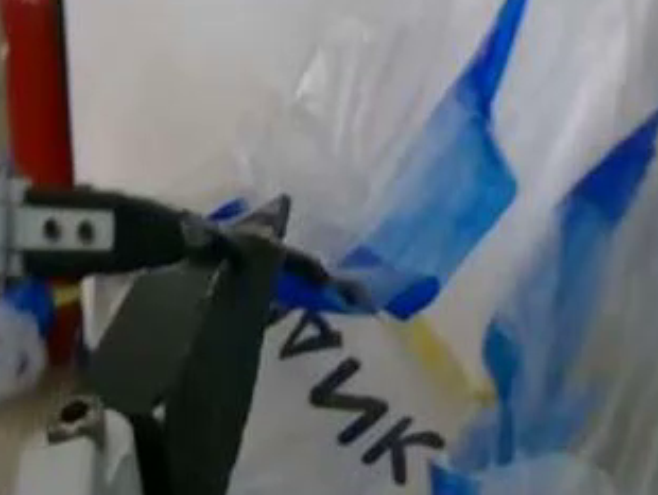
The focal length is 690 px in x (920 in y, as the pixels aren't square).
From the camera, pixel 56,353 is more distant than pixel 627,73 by 68.2 cm.
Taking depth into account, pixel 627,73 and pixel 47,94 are 83.1 cm apart.
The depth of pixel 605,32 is 35.0 cm.
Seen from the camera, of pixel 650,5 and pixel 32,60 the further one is pixel 32,60.
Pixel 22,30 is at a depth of 97.3 cm.
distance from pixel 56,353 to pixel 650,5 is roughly 89.0 cm
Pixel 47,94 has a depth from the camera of 96.0 cm.
